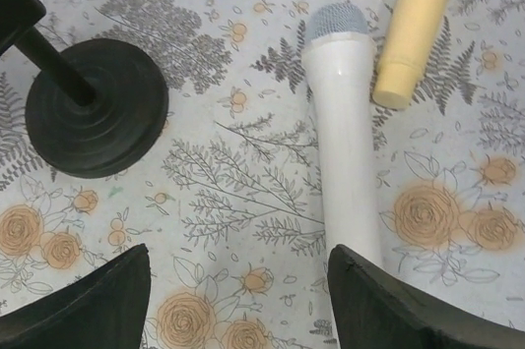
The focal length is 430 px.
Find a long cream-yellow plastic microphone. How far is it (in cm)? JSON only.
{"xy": [403, 44], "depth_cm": 27.5}
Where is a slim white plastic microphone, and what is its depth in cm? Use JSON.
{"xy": [339, 52], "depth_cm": 26.2}
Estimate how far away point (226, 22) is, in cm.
33.5
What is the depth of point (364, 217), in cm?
25.0
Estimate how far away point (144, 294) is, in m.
0.141
